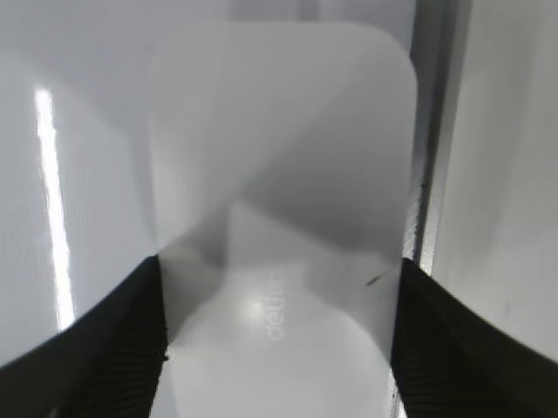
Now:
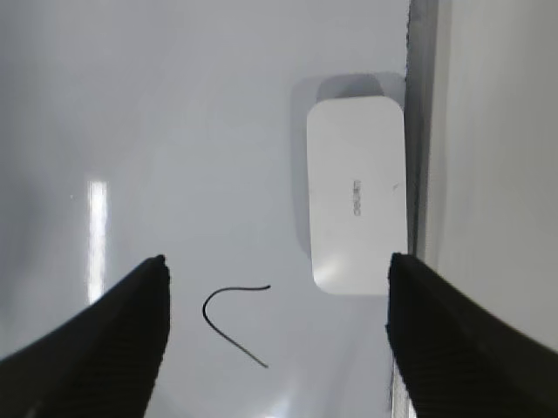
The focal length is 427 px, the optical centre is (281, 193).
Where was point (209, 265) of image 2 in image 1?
hidden
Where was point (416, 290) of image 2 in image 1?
on the gripper
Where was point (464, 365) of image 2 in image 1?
on the gripper
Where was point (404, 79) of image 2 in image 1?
[406, 23]
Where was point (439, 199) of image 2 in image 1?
[453, 239]
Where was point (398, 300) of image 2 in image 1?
on the gripper
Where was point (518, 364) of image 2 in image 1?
on the gripper
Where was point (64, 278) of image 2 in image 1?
out of view
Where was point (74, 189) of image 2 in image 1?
out of view
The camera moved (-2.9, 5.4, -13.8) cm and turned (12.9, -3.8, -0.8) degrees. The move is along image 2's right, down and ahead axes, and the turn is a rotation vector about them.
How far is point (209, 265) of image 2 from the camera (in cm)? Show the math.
Same point in image 1: hidden, so can't triangulate
Depth ≈ 33.4 cm
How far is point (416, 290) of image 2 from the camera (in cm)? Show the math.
Same point in image 1: it moves with the camera, so can't triangulate
Depth ≈ 9.9 cm
